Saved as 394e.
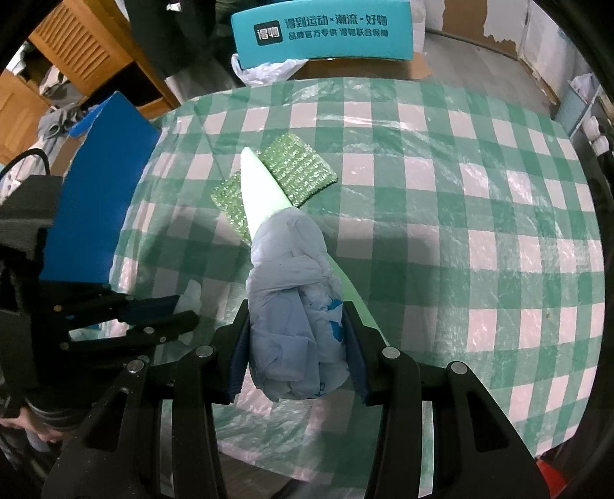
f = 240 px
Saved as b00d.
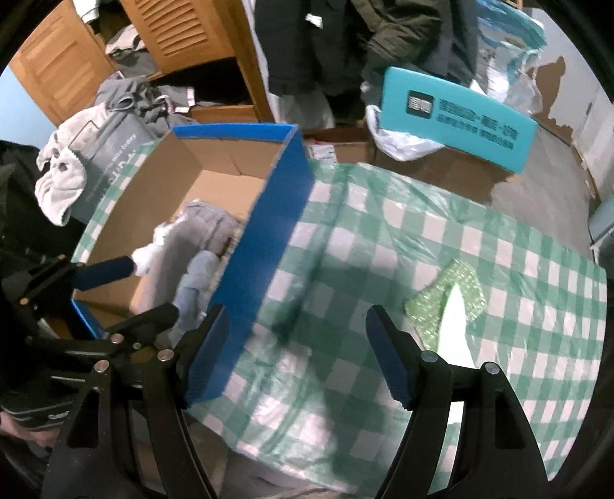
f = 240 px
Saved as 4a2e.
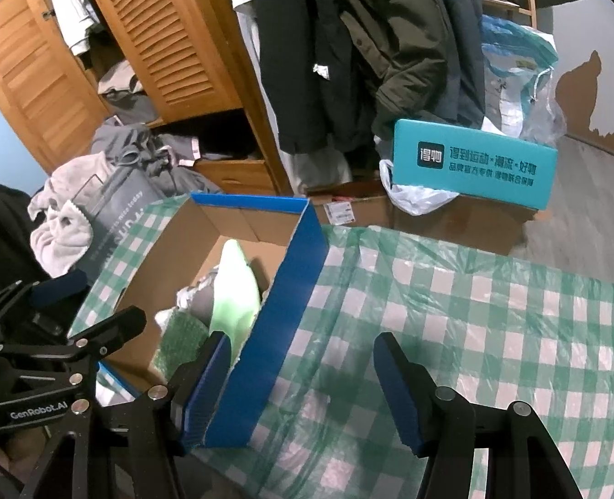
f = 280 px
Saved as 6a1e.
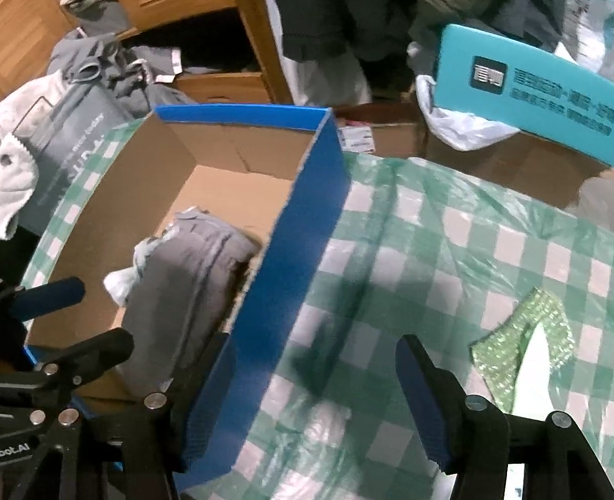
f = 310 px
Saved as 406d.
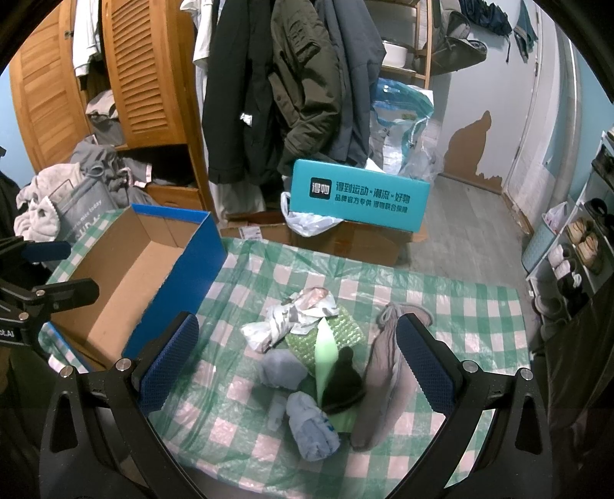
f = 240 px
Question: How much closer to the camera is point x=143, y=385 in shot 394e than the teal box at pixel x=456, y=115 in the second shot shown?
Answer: 26.8 cm

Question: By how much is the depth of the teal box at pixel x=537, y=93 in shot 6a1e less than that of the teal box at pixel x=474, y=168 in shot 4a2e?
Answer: 13.7 cm

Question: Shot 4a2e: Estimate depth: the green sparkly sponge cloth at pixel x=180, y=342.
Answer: 33.0 cm

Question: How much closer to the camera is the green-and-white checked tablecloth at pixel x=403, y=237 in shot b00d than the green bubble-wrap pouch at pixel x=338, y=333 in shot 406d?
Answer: 5.8 cm

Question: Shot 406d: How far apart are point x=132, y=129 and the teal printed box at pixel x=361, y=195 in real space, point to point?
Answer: 93.9 cm

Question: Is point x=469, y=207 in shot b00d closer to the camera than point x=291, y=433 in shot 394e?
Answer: no

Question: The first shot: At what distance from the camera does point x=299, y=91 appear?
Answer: 23.4 cm

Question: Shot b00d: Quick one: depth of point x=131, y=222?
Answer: 28.8 cm

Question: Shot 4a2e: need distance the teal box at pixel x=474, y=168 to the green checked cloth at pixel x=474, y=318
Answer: 30.1 cm

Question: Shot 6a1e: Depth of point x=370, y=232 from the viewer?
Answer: 28.7 cm

